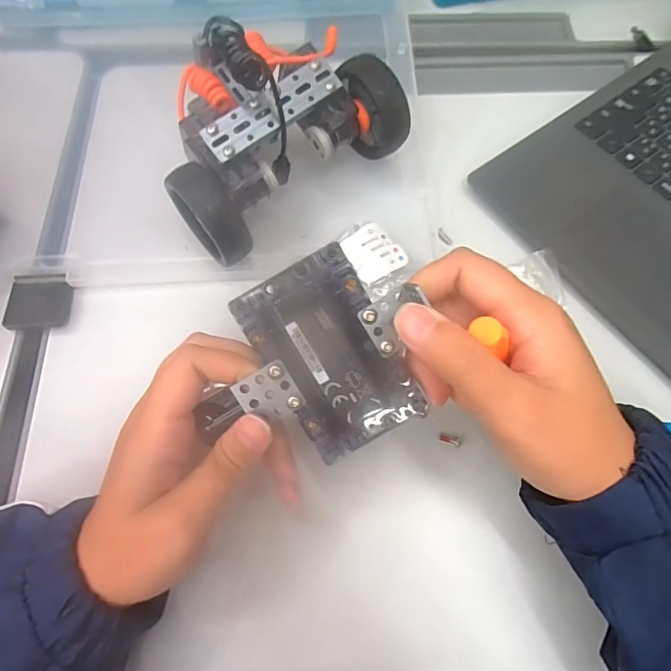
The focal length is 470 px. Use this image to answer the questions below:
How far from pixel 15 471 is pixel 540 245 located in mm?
370

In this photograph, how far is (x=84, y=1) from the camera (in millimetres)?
405

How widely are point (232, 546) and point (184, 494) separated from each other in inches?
3.57

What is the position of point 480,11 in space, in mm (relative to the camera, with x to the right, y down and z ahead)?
(133, -299, 447)

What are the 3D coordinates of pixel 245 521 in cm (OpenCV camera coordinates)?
(-5.3, 10.9, 27.0)

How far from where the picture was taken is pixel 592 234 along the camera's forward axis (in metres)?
0.327

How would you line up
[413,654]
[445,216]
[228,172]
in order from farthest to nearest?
[445,216], [228,172], [413,654]

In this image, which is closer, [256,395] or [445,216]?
[256,395]

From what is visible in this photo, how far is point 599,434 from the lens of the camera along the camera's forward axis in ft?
0.593

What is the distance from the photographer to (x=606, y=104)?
379 mm

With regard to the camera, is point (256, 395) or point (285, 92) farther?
point (285, 92)

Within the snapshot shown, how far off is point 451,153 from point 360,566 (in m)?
0.302

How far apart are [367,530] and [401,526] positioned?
0.020 meters

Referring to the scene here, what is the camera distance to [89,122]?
1.282 feet

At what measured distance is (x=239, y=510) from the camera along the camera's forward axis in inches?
10.69

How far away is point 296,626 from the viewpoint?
25.1 centimetres

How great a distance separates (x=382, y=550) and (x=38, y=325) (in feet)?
0.872

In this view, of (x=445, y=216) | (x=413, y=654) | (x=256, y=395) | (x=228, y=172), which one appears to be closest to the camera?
(x=256, y=395)

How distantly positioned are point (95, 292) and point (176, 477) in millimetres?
186

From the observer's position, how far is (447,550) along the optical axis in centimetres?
26.9

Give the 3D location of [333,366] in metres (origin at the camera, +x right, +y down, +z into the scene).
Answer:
(-0.001, 0.014, 0.212)

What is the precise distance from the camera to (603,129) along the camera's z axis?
0.370 meters
